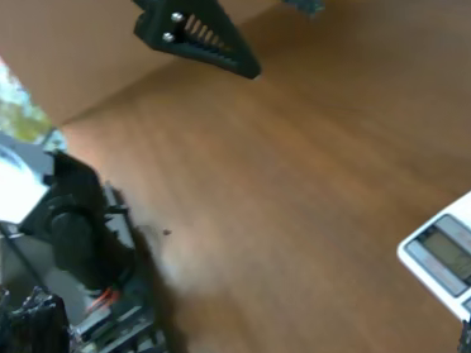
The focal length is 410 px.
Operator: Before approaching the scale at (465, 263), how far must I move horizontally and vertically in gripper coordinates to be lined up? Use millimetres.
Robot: Right 167 mm and down 151 mm.
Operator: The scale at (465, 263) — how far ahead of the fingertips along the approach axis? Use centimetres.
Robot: 21.8 cm.
